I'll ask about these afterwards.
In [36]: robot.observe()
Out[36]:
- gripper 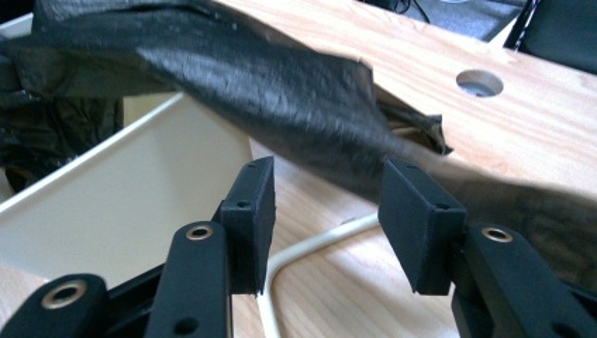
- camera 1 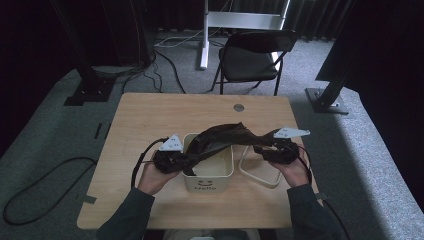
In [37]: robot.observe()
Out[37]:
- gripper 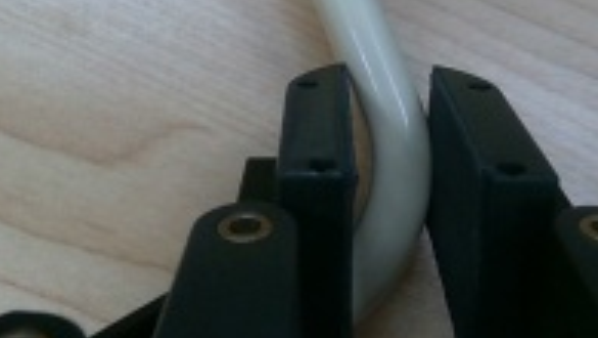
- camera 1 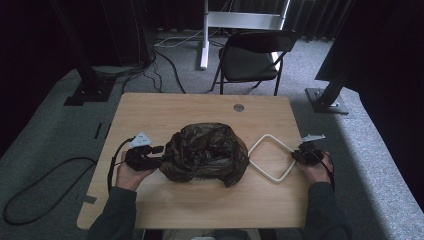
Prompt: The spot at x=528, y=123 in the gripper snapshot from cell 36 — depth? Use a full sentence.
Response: The camera sees the spot at x=528, y=123 in the gripper snapshot from cell 36 at a depth of 0.307 metres.

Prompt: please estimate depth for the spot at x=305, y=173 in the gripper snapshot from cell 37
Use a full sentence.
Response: The distance from the camera to the spot at x=305, y=173 in the gripper snapshot from cell 37 is 0.076 metres.

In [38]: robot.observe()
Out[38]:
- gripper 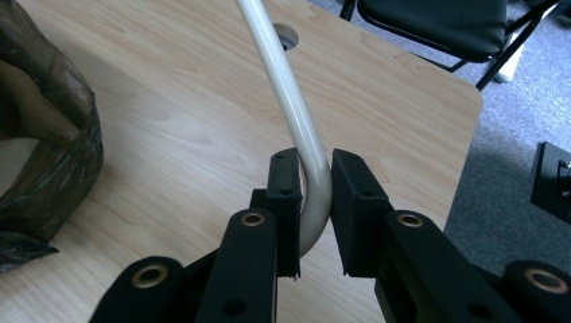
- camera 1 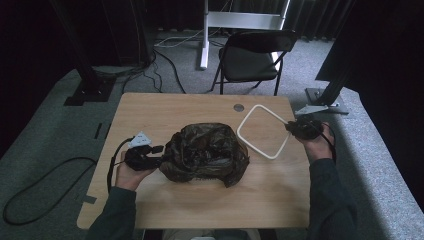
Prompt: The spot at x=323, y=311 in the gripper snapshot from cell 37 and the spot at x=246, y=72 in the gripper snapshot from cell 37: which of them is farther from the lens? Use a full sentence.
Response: Of the spot at x=323, y=311 in the gripper snapshot from cell 37 and the spot at x=246, y=72 in the gripper snapshot from cell 37, the one sitting further away is the spot at x=246, y=72 in the gripper snapshot from cell 37.

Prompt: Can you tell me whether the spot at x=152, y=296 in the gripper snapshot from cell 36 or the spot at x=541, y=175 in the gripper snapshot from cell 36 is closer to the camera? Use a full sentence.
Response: The spot at x=152, y=296 in the gripper snapshot from cell 36 and the spot at x=541, y=175 in the gripper snapshot from cell 36 differ in depth, and the closer of them is the spot at x=152, y=296 in the gripper snapshot from cell 36.

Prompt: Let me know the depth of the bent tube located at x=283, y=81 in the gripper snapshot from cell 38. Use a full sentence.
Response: From the look of it, the bent tube located at x=283, y=81 in the gripper snapshot from cell 38 is 0.097 metres from the camera.

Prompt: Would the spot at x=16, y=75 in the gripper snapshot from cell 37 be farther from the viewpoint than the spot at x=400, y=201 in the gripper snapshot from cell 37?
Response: yes

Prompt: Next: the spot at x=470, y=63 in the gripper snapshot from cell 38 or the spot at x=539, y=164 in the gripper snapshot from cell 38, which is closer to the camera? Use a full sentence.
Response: Of the spot at x=470, y=63 in the gripper snapshot from cell 38 and the spot at x=539, y=164 in the gripper snapshot from cell 38, the shallower in depth is the spot at x=539, y=164 in the gripper snapshot from cell 38.

